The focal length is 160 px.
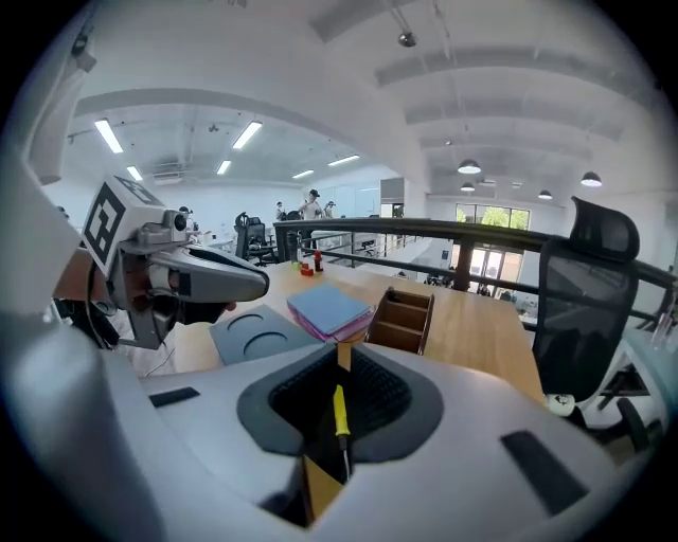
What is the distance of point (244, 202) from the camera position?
5.301 m

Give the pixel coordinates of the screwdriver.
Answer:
(341,410)

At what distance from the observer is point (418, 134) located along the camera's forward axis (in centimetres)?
362.2

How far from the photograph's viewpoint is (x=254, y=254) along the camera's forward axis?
3.048m

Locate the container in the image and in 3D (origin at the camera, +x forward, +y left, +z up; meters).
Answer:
(403, 322), at (0.298, -0.123, -0.114)

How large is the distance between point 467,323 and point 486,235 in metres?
0.396

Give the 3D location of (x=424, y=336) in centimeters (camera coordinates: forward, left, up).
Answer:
(23.9, -13.9, -11.9)

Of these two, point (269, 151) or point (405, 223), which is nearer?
point (405, 223)

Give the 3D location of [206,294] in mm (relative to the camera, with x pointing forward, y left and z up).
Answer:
(108, 112, -24)

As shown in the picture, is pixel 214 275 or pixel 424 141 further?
pixel 424 141

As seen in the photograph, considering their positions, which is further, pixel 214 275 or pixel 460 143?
pixel 460 143

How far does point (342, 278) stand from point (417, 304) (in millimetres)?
450

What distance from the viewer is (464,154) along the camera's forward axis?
3.798m

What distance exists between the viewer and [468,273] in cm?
61.5

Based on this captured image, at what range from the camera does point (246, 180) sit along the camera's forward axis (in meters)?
5.180

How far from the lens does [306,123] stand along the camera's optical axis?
1.496 metres

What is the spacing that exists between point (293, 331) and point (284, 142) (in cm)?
556.8

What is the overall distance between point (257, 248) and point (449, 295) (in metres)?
3.482

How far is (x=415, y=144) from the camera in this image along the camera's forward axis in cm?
401.9
